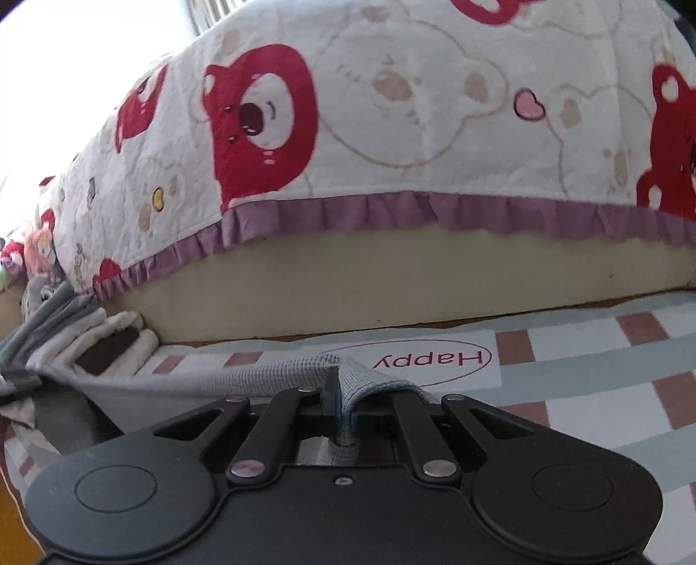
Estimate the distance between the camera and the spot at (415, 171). 356 mm
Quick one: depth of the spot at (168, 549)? 34 mm
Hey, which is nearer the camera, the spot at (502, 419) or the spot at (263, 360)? the spot at (502, 419)
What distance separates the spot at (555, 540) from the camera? 33 mm
